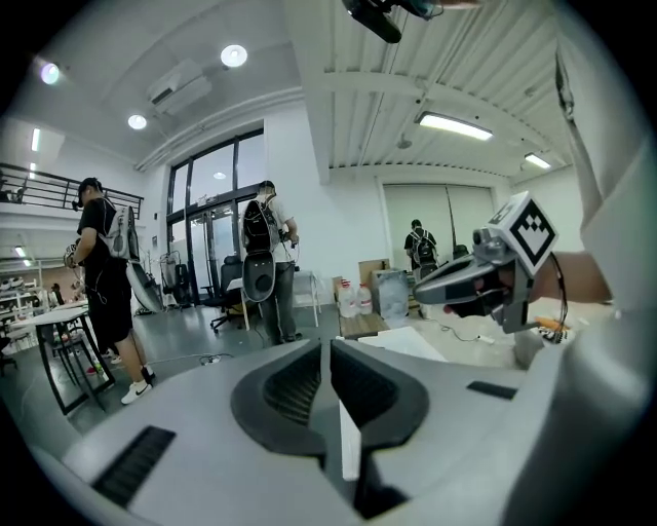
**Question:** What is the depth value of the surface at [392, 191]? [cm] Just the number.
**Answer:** 315.4

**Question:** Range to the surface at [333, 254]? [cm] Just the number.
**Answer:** 309.4

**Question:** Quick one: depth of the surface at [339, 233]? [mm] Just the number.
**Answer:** 3077

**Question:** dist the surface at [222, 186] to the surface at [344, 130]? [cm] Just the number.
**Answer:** 347.0

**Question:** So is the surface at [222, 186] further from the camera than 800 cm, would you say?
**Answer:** No.

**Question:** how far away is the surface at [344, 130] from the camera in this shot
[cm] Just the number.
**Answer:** 187.5

